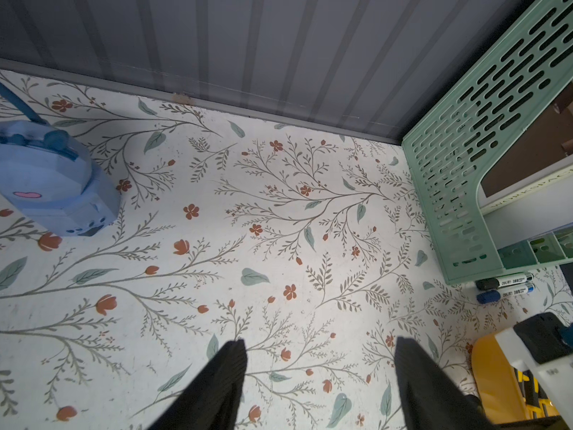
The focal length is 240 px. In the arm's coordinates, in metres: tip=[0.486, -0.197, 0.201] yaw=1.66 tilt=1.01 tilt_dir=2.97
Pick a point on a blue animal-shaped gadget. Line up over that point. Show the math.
Blue animal-shaped gadget: pixel (32, 162)
Spot straight below the gripper: (250, 351)
Error right in the picture ≈ -0.163 m
Error up in the picture ≈ 0.099 m
Picture right, in the arm's axes = (cos(yaw), sin(yaw)) = (cos(1.66), sin(1.66)) = (-0.089, 0.996)
Picture up, in the arm's axes = (-sin(yaw), cos(yaw)) = (-0.996, -0.089)
Move = error right × picture right + error up × picture up = -0.163 × (-0.089, 0.996) + 0.099 × (-0.996, -0.089) = (-0.084, -0.171) m
Goal = tip + move = (0.486, -0.197) + (-0.084, -0.171) = (0.402, -0.368) m
Distance to move = √((-0.084)² + (-0.171)²) = 0.191 m
Lined up already (within 0.02 m)? 0.191 ≥ 0.02, so no
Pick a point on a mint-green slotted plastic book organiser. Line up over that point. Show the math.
Mint-green slotted plastic book organiser: pixel (464, 135)
Spot straight below the gripper: (250, 351)
Error right in the picture ≈ 0.250 m
Error up in the picture ≈ 0.255 m
Picture right, in the arm's axes = (cos(yaw), sin(yaw)) = (cos(1.66), sin(1.66)) = (-0.089, 0.996)
Picture up, in the arm's axes = (-sin(yaw), cos(yaw)) = (-0.996, -0.089)
Move = error right × picture right + error up × picture up = 0.250 × (-0.089, 0.996) + 0.255 × (-0.996, -0.089) = (-0.276, 0.226) m
Goal = tip + move = (0.486, -0.197) + (-0.276, 0.226) = (0.210, 0.029) m
Distance to move = √((-0.276)² + 0.226²) = 0.357 m
Lined up already (within 0.02 m)? 0.357 ≥ 0.02, so no
